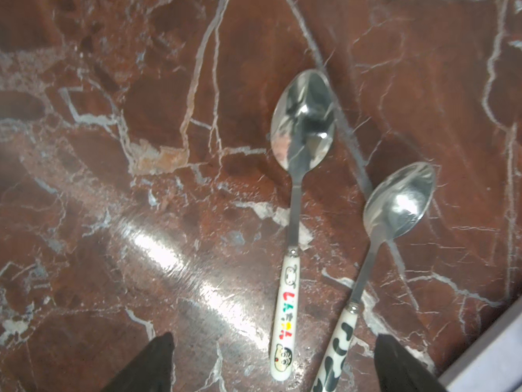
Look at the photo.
Vertically, in the tool's frame, how far is it from the tool tip's line to the spoon near [303, 122]? 6.0 cm up
How far forward along the gripper's pointing direction does the matching cartoon handle near [285, 319] sit relative to the gripper's fingertips? Approximately 5.5 cm
Give me the depth of the spoon near [303, 122]. Approximately 13.5 cm
Q: lateral offset of the spoon near [303, 122] from the end effector's fingertips. 1.6 cm to the right
what's the side-to-side gap from the fingers to the matching cartoon handle near [285, 319] 0.8 cm to the right
